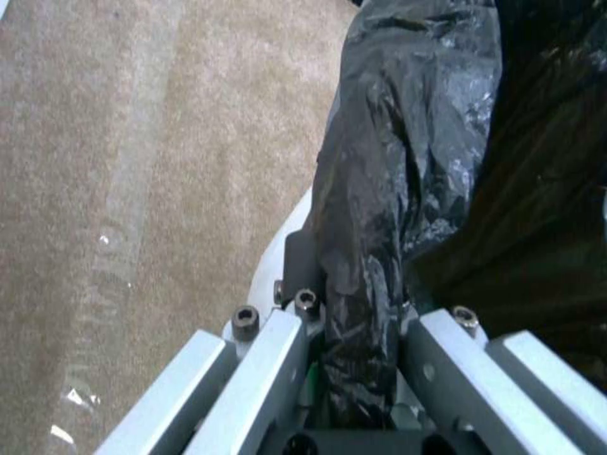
**Which one is farther, camera-wise: point (169, 431) or point (312, 330)?**
point (312, 330)

**From this vantage point, how far off is point (159, 146)? No need to be exact.**
466 millimeters

**Guess how far point (221, 217) is from the lens. No need to be exact.**
477 millimeters

